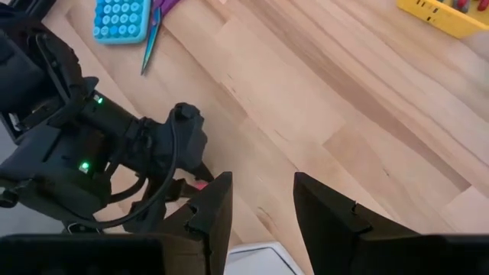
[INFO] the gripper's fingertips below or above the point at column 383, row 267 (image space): above
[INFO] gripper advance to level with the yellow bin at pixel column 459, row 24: 20.4 cm
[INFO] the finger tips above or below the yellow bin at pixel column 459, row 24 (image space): below
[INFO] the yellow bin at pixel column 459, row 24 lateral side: right
